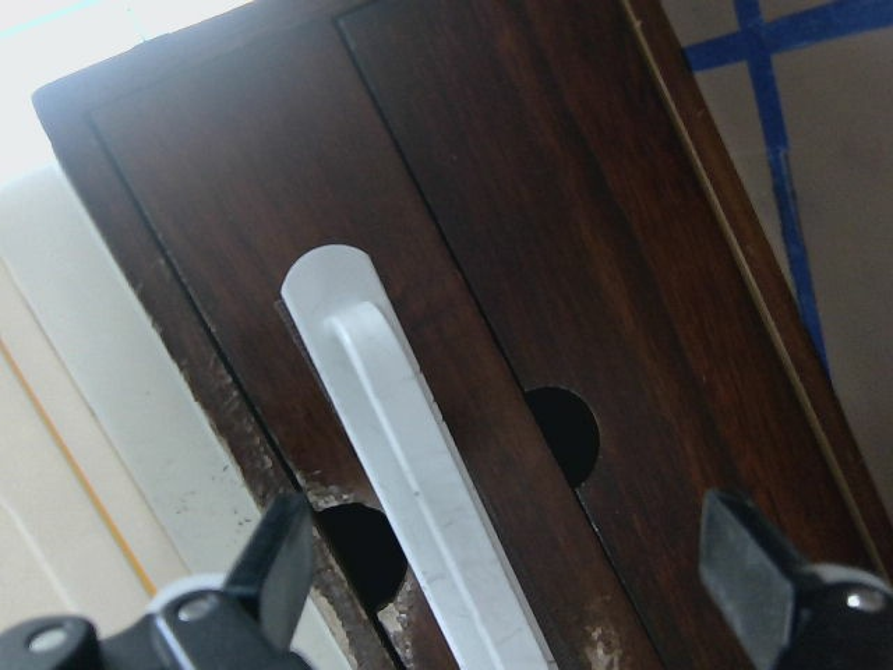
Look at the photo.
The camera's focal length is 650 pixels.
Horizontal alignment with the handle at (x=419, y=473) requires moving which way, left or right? left
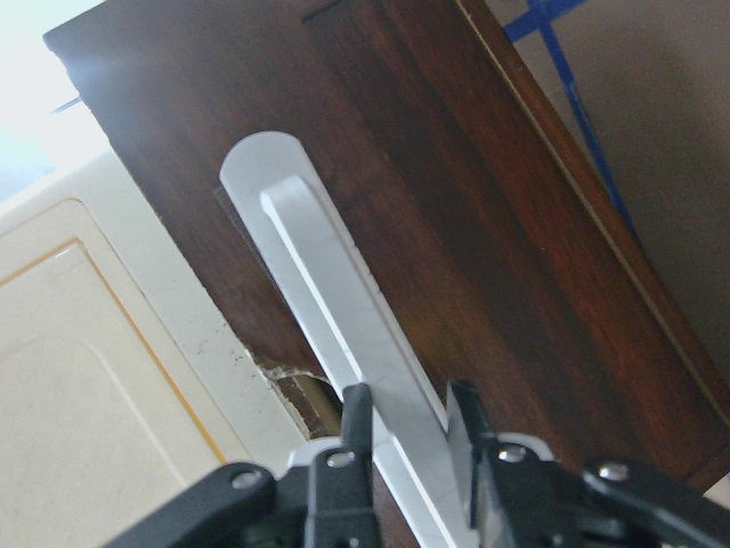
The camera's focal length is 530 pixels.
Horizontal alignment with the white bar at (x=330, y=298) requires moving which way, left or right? left
